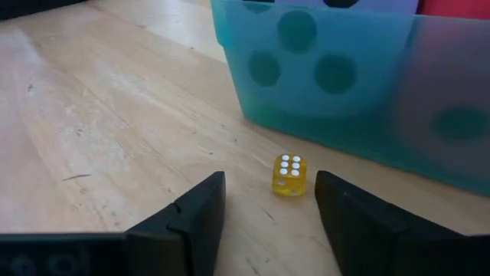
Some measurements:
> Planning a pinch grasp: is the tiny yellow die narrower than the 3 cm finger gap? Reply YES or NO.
YES.
